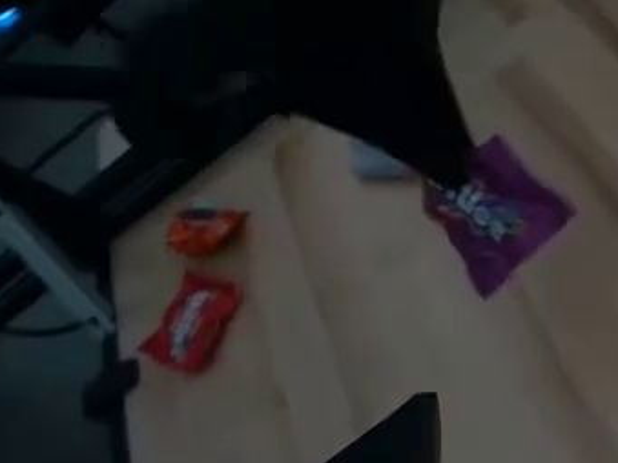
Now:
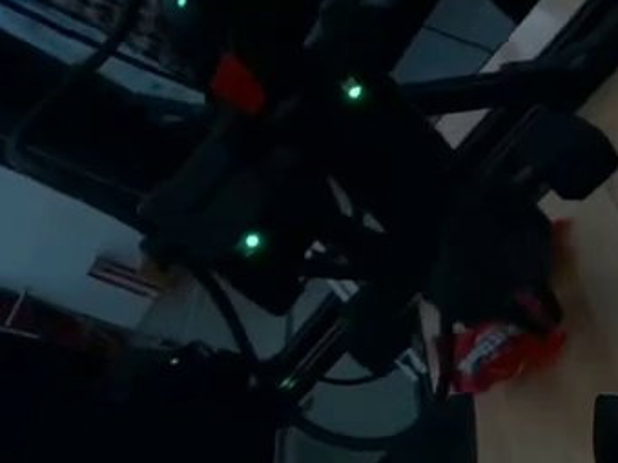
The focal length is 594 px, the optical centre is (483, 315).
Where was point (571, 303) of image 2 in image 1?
[242, 284]
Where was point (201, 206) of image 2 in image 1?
moved
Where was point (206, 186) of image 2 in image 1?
moved
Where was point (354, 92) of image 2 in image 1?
moved
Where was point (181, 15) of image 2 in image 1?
moved
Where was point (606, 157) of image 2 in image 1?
moved
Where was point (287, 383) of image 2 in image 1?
out of view
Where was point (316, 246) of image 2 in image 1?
moved
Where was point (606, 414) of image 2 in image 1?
on the gripper
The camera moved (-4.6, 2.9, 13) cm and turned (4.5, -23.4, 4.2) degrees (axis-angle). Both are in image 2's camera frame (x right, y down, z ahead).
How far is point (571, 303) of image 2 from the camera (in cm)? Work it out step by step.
In image 1: (242, 284)
Lens distortion: small
With the camera's turn undone = (242, 284) rotated by (-4.5, 23.4, -4.2) degrees = (497, 340)
Disparity in x = 497 - 571 = -74 px
Pixels from centre = 497 - 483 = 14 px
Depth = (focal length * move right - pixels from centre * move ahead) / disparity = (594 * (-4.6) - 14 * 13) / (-74) = (-2732.4 - 182) / (-74) = -2914.4 / (-74) = 39.4 cm
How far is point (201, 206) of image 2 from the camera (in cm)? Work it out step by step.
In image 1: it moved, so can't triangulate
Depth by eye: about 25.7 cm
